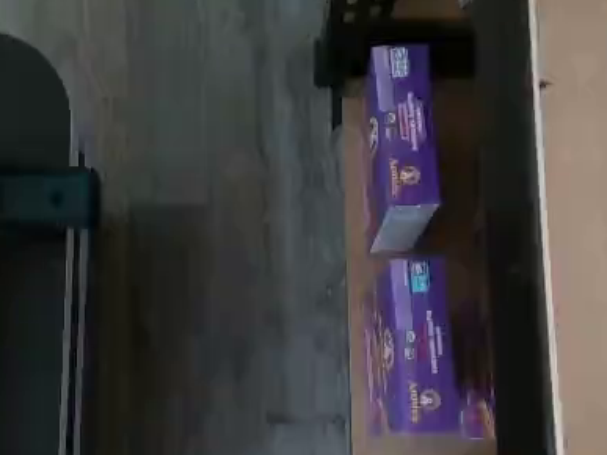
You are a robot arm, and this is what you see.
the spot at pixel (232, 333) camera range	1.03 m.
straight-line distance the spot at pixel (129, 339) to the spot at pixel (305, 441)	0.22 m.
the spot at pixel (126, 272) distance from viewpoint	1.02 m.
camera-to-spot at pixel (123, 440) distance	1.00 m.
